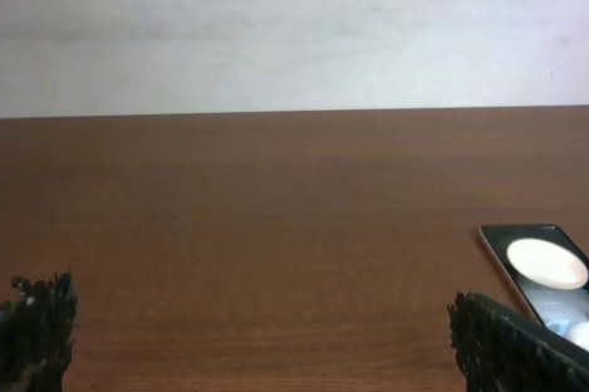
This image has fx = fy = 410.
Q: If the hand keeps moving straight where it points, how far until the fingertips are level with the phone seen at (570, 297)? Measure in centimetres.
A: About 15.4 centimetres along the axis.
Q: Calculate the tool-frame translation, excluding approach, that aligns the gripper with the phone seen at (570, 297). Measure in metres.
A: You'd move 0.220 metres right and 0.144 metres down.
